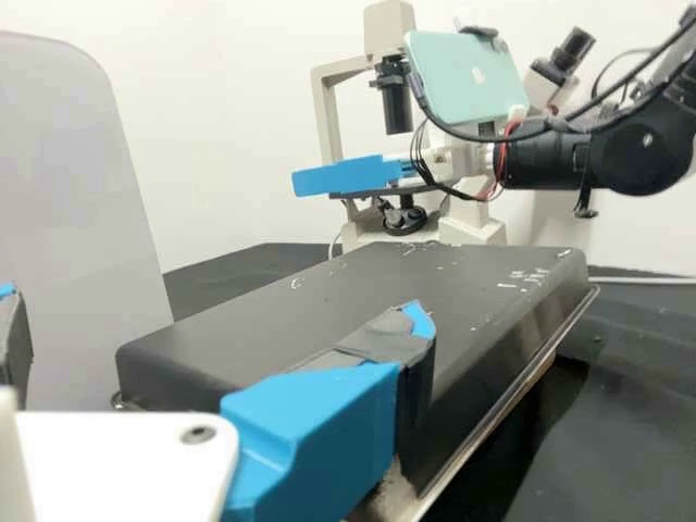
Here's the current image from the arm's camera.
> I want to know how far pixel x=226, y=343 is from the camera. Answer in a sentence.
Pixel x=226, y=343 has a depth from the camera of 36.9 cm.
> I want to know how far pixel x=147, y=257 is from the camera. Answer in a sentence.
Pixel x=147, y=257 has a depth from the camera of 46.7 cm.
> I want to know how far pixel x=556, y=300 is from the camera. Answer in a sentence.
Pixel x=556, y=300 has a depth from the camera of 42.3 cm.
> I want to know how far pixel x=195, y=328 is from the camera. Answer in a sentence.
Pixel x=195, y=328 has a depth from the camera of 41.1 cm.
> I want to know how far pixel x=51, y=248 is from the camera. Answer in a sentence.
Pixel x=51, y=248 has a depth from the camera of 39.3 cm.
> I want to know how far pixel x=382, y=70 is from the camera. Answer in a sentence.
Pixel x=382, y=70 has a depth from the camera of 75.1 cm.
